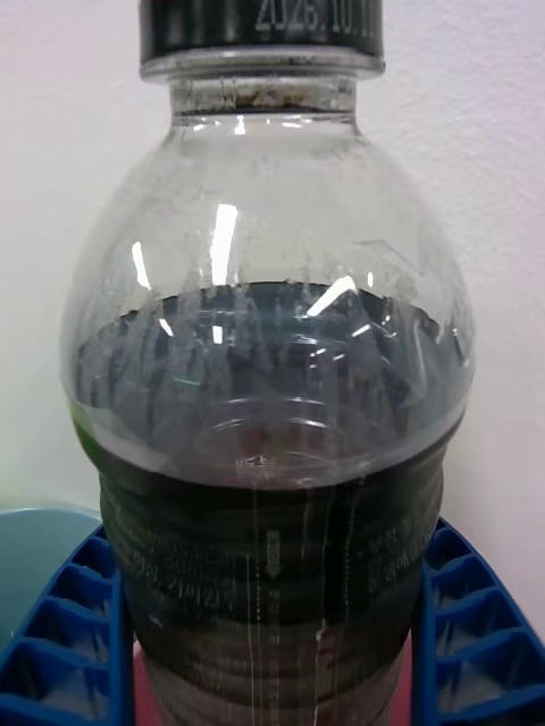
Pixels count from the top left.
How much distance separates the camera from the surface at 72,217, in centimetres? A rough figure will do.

23 centimetres.

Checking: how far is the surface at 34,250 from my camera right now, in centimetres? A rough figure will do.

24 centimetres.

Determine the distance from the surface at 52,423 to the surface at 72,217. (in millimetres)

130 millimetres.

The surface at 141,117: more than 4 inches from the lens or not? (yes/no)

Yes.

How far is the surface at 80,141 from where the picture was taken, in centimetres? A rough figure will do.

21 centimetres.

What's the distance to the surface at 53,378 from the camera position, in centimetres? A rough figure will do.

27 centimetres.

